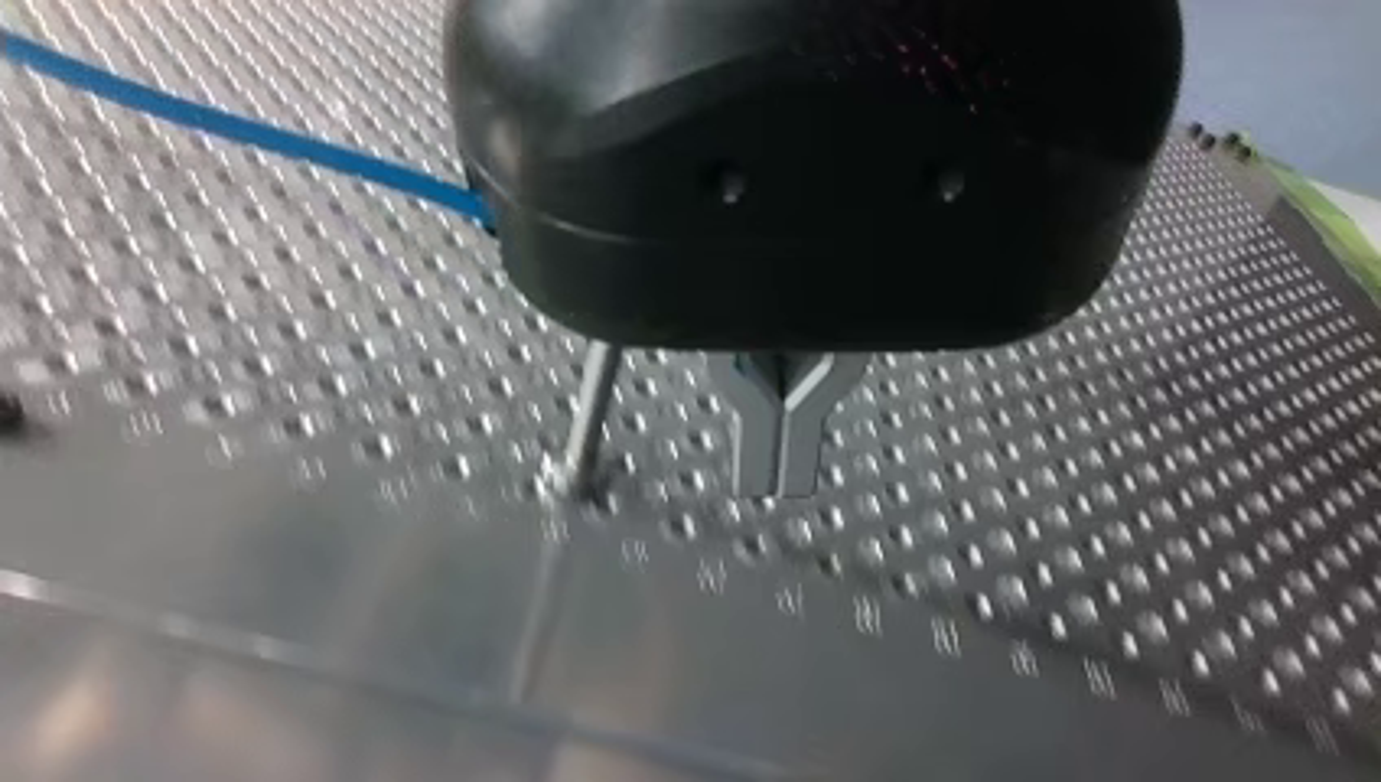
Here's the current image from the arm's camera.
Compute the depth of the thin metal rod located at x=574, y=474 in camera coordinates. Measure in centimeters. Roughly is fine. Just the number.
25

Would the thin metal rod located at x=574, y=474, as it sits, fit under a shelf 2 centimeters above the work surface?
no

